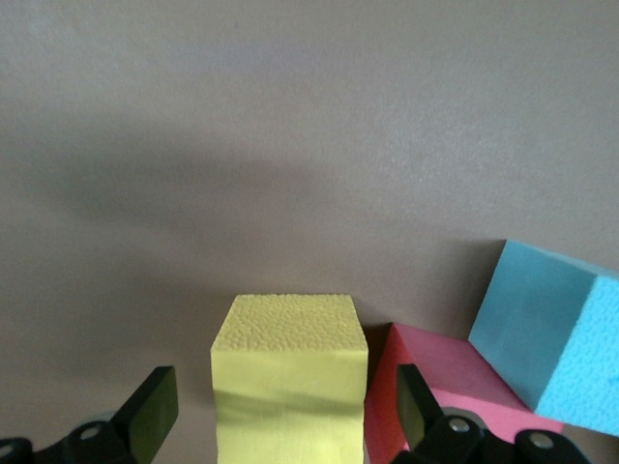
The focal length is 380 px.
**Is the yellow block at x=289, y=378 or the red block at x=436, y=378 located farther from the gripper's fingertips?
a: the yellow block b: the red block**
b: the red block

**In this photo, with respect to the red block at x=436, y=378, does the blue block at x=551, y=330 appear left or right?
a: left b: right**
b: right

